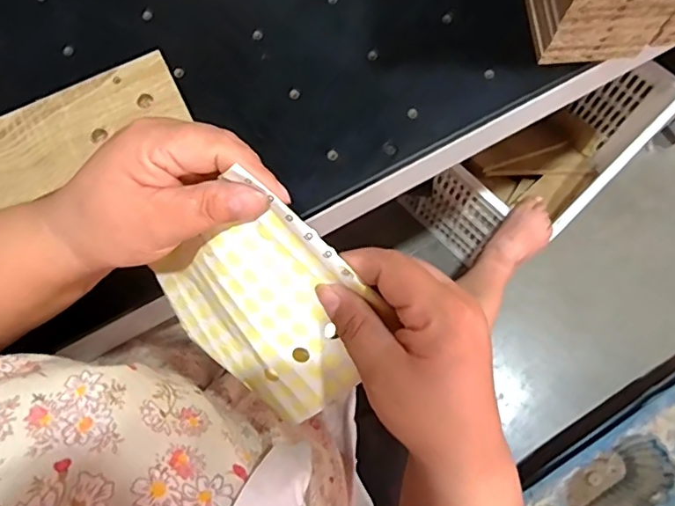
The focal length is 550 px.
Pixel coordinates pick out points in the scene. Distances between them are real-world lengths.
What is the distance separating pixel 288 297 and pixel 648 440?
106.8 centimetres

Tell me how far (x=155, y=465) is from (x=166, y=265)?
5.44 inches

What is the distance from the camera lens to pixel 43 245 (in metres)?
0.26

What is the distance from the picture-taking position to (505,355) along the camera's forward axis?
1.33 meters

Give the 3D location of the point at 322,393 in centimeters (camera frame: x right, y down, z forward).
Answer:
(-0.9, 8.0, 31.5)

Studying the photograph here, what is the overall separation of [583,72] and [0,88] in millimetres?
546

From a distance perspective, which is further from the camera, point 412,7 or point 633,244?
point 633,244

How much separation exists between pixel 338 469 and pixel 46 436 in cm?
28.3

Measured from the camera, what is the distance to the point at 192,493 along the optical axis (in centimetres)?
24.4

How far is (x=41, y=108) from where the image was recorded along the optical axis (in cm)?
47.6

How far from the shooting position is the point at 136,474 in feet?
0.77

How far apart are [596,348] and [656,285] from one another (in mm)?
213

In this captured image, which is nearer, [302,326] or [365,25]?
[302,326]

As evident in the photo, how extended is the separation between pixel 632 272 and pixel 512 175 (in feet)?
1.36

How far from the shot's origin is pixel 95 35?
525 millimetres

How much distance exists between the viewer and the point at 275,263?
0.29m

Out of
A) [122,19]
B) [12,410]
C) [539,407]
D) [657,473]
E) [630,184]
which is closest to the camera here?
[12,410]

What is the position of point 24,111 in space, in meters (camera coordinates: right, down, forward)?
(-0.272, -0.124, 0.474)

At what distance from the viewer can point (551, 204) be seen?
1.26 metres

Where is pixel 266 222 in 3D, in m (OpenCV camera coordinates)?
(-0.036, -0.016, 0.278)

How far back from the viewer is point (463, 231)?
1265 millimetres

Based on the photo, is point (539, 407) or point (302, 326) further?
point (539, 407)

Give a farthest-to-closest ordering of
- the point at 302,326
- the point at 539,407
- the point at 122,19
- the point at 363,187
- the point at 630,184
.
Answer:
the point at 630,184, the point at 539,407, the point at 122,19, the point at 363,187, the point at 302,326
